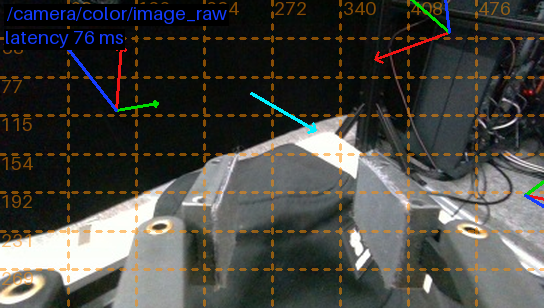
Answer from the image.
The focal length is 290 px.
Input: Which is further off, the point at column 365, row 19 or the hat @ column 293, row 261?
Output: point at column 365, row 19
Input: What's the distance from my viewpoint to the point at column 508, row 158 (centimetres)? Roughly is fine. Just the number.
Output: 141
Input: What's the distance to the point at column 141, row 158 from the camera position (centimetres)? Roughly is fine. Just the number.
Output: 117
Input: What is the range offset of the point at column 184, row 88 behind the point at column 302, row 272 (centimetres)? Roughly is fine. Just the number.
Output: 93
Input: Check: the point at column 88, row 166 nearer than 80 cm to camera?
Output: No
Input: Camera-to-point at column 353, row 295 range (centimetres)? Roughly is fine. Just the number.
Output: 17
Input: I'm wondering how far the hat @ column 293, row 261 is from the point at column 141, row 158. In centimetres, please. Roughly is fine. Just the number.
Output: 114
